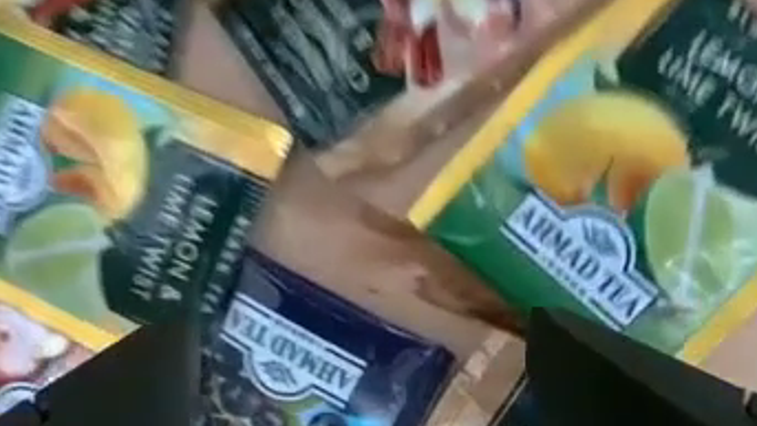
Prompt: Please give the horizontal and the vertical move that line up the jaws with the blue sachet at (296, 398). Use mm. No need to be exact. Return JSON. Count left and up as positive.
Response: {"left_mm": 14, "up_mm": -40}

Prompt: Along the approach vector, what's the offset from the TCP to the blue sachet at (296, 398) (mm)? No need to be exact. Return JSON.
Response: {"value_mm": 39}

